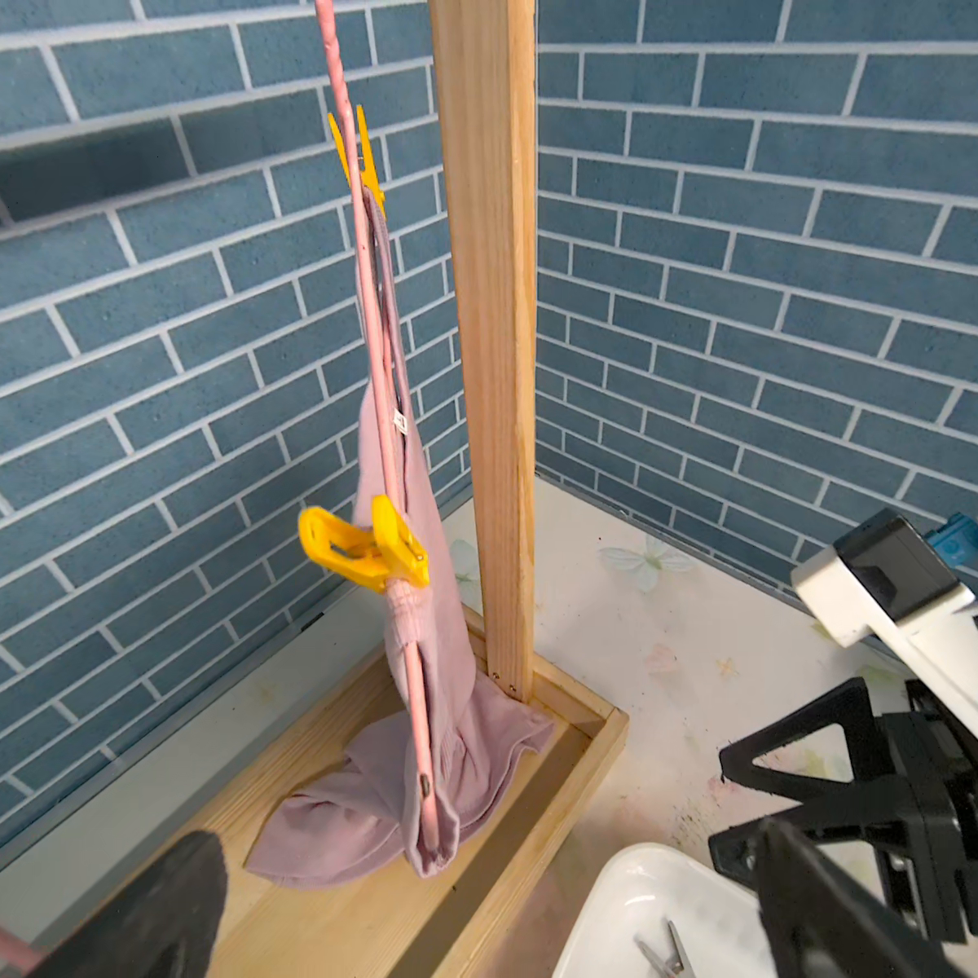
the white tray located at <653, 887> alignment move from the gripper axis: right 13 centimetres, then down 33 centimetres
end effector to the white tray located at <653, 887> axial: 19 centimetres
